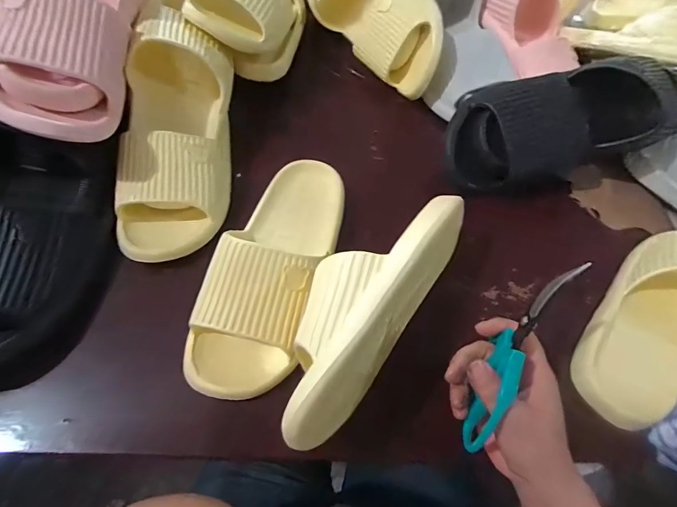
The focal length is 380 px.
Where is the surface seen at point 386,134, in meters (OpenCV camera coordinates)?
(0.068, -0.166, 0.525)

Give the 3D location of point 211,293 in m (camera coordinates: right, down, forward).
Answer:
(-0.104, 0.032, 0.306)

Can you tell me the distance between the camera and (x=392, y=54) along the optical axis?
47.2cm

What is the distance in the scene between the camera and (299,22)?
0.522m

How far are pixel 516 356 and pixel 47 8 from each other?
44.5cm

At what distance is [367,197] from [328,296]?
0.980 ft

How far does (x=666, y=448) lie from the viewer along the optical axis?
30.6cm

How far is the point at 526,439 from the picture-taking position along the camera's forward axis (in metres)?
0.262

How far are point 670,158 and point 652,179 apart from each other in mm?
30

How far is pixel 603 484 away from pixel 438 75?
1.117m

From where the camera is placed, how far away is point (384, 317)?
279 mm

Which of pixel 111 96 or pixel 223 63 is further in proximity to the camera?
pixel 223 63

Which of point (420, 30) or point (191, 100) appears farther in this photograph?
point (420, 30)

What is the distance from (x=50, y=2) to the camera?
30.0 centimetres

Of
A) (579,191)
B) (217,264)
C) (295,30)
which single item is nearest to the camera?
(217,264)

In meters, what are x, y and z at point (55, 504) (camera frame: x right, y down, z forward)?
(-0.207, 0.184, 0.275)

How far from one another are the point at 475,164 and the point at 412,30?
0.615 ft

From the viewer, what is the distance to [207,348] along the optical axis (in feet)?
1.051

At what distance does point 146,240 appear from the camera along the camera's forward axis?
0.354 metres

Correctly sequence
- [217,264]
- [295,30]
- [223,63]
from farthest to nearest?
[295,30], [223,63], [217,264]

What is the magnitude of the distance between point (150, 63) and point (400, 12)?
29.3 centimetres

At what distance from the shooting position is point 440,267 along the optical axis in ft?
1.191

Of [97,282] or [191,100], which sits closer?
[97,282]
